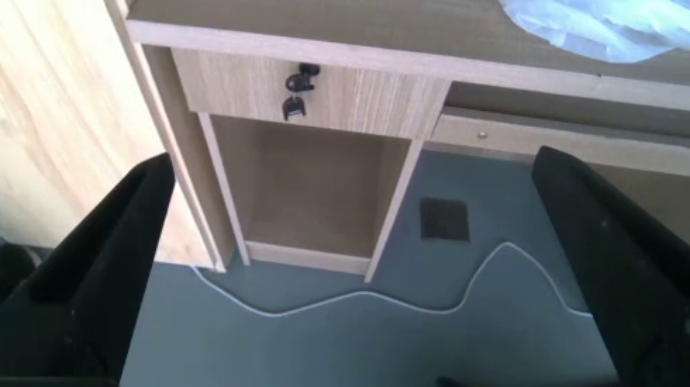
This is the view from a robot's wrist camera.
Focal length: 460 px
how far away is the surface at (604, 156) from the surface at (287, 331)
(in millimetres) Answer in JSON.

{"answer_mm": 672}

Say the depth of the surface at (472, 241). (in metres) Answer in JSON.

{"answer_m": 1.103}

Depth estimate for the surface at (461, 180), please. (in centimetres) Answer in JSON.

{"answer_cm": 117.8}

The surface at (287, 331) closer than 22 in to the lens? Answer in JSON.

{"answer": false}

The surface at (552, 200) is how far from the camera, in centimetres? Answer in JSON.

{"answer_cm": 12.9}

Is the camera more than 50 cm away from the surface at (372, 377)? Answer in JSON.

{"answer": true}

